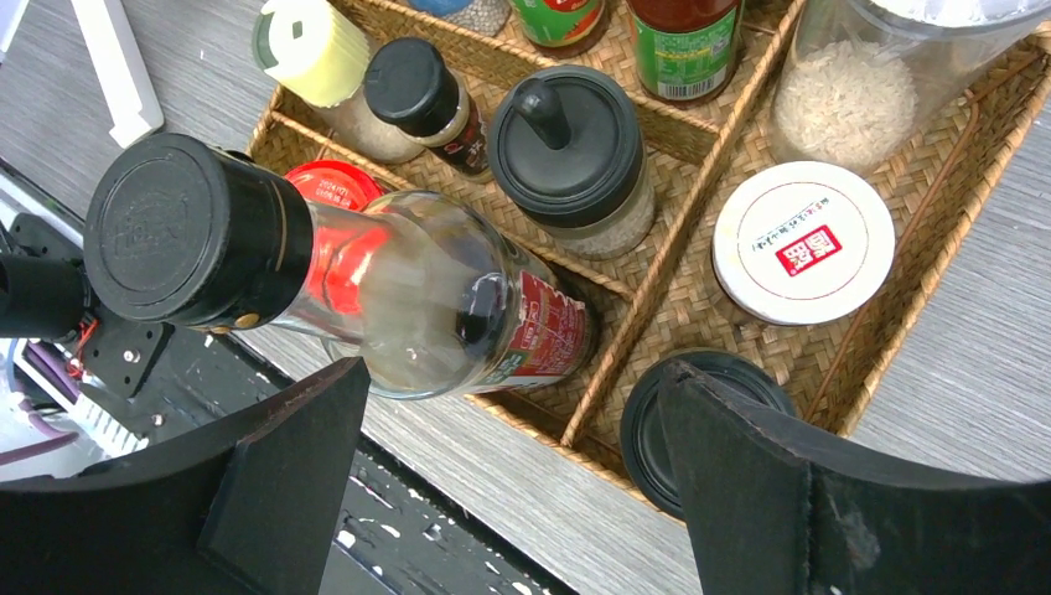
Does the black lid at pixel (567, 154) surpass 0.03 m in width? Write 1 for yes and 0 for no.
1
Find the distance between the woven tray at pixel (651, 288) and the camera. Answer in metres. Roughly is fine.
0.25
